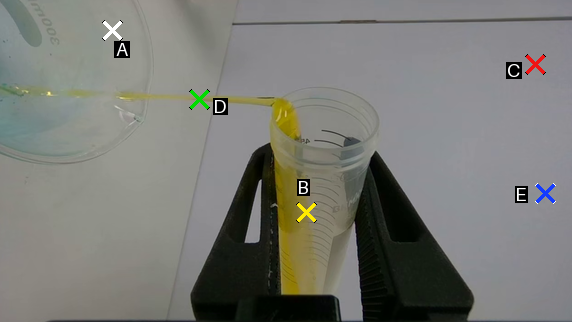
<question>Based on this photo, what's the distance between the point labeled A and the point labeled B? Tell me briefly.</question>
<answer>226 millimetres</answer>
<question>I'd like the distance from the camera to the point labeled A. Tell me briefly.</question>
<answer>About 232 millimetres from the camera.</answer>
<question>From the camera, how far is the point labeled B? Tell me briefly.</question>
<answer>Depth: 104 millimetres.</answer>
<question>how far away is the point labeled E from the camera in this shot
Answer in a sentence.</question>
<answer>I'd say 283 millimetres.</answer>
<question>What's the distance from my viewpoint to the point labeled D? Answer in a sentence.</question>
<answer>Its depth is about 359 millimetres.</answer>
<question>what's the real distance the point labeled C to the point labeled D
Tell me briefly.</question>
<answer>Straight line: 374 millimetres.</answer>
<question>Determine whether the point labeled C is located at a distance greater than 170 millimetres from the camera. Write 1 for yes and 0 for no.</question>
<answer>1</answer>
